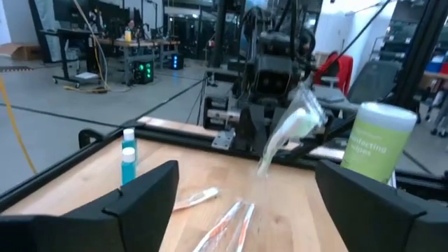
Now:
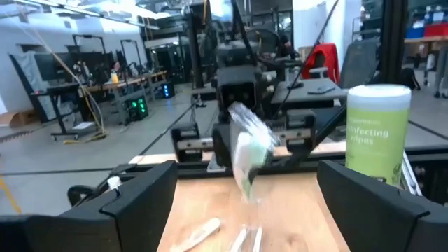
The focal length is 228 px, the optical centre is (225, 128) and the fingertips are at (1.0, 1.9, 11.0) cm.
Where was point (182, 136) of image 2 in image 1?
[212, 105]
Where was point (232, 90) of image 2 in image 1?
[268, 76]
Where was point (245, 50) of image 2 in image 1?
[287, 44]
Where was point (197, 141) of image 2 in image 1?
[225, 113]
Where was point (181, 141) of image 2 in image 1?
[211, 110]
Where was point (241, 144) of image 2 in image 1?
[297, 117]
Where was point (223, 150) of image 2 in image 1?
[247, 126]
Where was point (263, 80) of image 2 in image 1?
[297, 75]
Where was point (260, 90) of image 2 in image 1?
[292, 83]
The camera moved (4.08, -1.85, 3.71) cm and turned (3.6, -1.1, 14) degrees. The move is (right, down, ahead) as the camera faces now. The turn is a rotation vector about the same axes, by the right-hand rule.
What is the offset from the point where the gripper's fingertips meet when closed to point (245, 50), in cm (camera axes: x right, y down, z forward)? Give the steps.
Same point in image 1: (287, 44)
Lens distortion: small
Without the rotation = (287, 44) rotated by (-3.6, 1.1, -14) degrees = (270, 47)
Parallax in x = 270 - 245 = 25 px
Pixels from centre = 270 - 225 = 45 px
Depth = (focal length * move right - pixels from centre * move ahead) / parallax = (228 * 4.08 - 45 * 3.71) / 25 = (930.24 - 166.95) / 25 = 763.29 / 25 = 30.5 cm
Right of the camera = (x - centre x) * depth / focal length = (245 - 225) * 30.5 / 228 = 2.7 cm
Down from the camera = (y - centre y) * depth / focal length = (50 - 128) * 30.5 / 228 = -10.4 cm
Offset = (right, down, depth) - fingertips = (2.7, -10.4, 30.5) - (1.0, 1.9, 11.0) = (1.7, -12.3, 19.5) cm
Between the fingers? no
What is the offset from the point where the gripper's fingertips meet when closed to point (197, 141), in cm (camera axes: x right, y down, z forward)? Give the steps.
Same point in image 1: (225, 113)
Lens distortion: small
Without the rotation = (225, 113) rotated by (-3.6, 1.1, -14) degrees = (227, 127)
Parallax in x = 227 - 197 = 30 px
Pixels from centre = 227 - 225 = 2 px
Depth = (focal length * move right - pixels from centre * move ahead) / parallax = (228 * 4.08 - 2 * 3.71) / 30 = (930.24 - 7.42) / 30 = 922.82 / 30 = 30.8 cm
Right of the camera = (x - centre x) * depth / focal length = (197 - 225) * 30.8 / 228 = -3.8 cm
Down from the camera = (y - centre y) * depth / focal length = (141 - 128) * 30.8 / 228 = 1.8 cm
Offset = (right, down, depth) - fingertips = (-3.8, 1.8, 30.8) - (1.0, 1.9, 11.0) = (-4.8, -0.1, 19.8) cm
Between the fingers? no
